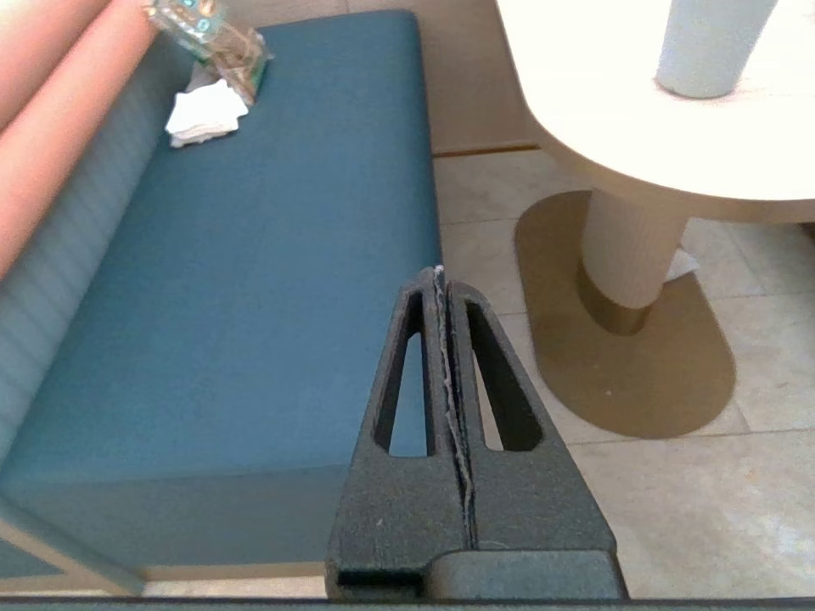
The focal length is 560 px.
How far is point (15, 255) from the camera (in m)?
0.654
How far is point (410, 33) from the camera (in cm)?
129.0
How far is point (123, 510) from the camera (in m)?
0.668
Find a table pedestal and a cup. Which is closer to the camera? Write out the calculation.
Table pedestal: at (628, 340), depth ~ 118.5 cm
Cup: at (715, 26), depth ~ 39.3 cm
Compare the depths: 39.3 < 118.5
Closer to the camera: cup
